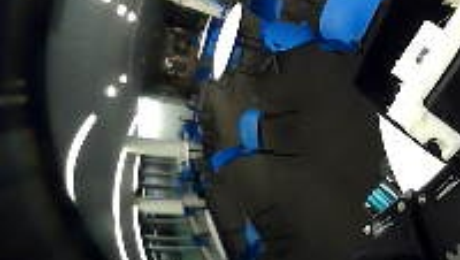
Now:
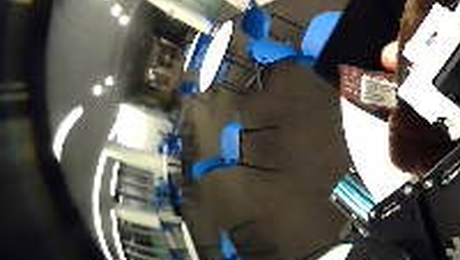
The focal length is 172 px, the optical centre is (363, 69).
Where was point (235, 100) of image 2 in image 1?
[253, 83]
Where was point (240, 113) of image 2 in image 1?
[258, 97]
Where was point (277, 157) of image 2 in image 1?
[298, 141]
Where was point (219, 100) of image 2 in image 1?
[236, 83]
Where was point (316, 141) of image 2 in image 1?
[338, 126]
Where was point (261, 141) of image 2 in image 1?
[281, 126]
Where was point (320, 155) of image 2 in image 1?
[343, 140]
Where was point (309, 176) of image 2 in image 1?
[332, 161]
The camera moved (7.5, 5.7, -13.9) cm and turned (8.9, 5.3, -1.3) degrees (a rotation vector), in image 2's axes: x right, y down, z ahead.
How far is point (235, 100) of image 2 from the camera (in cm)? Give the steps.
Same point in image 1: (253, 83)
Lens distortion: too large to triangulate
Estimated depth: about 254.7 cm
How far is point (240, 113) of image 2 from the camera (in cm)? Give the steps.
Same point in image 1: (258, 97)
Lens distortion: too large to triangulate
Estimated depth: about 234.5 cm
